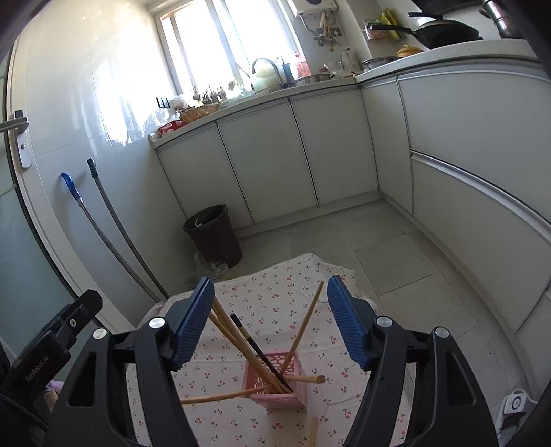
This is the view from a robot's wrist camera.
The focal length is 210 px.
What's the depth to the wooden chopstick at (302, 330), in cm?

Looks like 24.7 cm.

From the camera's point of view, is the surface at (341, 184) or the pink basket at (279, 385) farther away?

The surface at (341, 184), I'd say.

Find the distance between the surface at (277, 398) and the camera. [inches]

About 8.1 in.

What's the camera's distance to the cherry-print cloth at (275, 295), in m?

0.499 m, roughly.

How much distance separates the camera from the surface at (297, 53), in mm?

1247 mm from the camera.

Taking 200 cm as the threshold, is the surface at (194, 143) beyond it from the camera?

nope

